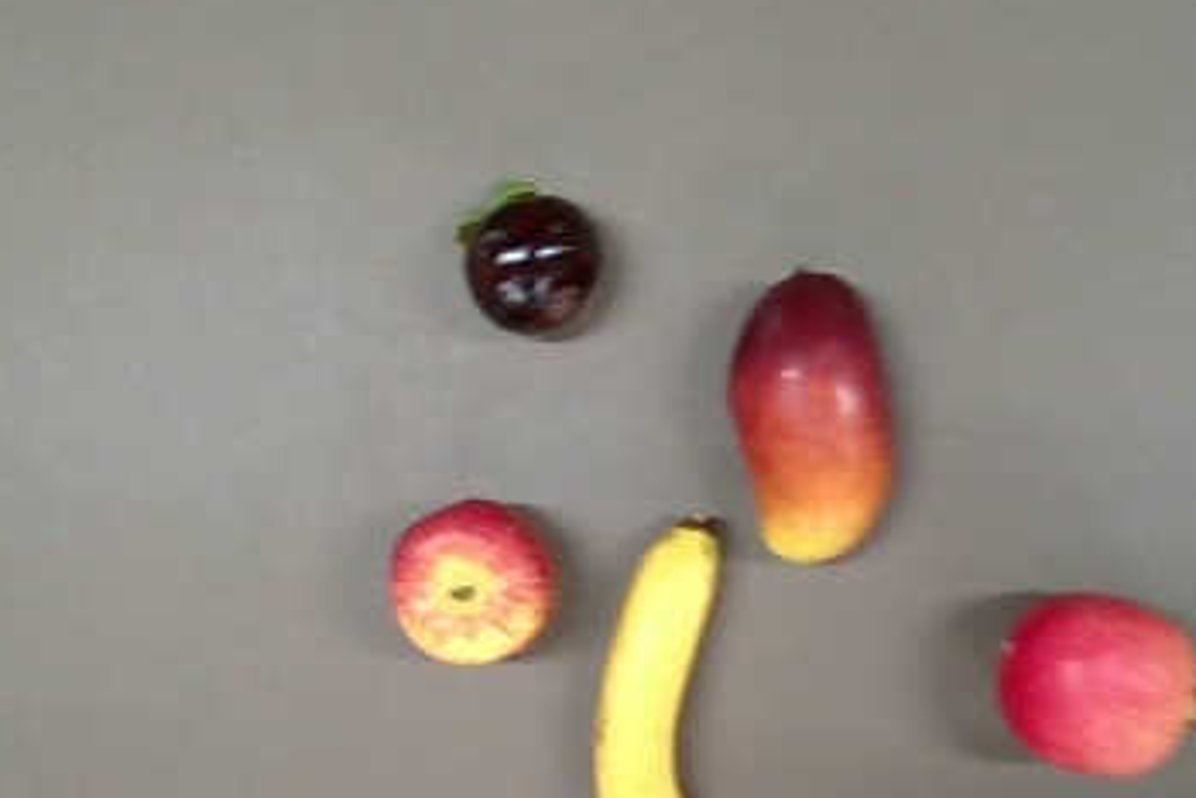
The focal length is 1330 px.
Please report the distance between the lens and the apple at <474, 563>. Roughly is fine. 56 centimeters
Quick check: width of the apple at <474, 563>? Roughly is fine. 7 centimeters
